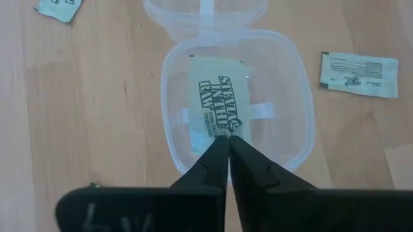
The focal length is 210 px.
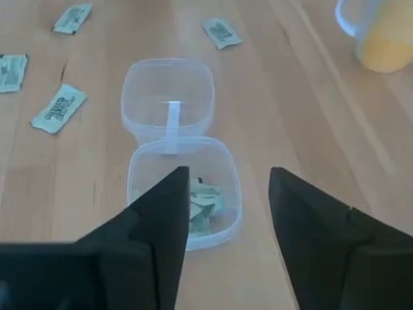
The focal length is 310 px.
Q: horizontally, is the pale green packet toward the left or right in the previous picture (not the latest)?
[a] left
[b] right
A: [b] right
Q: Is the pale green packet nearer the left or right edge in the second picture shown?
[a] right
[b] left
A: [b] left
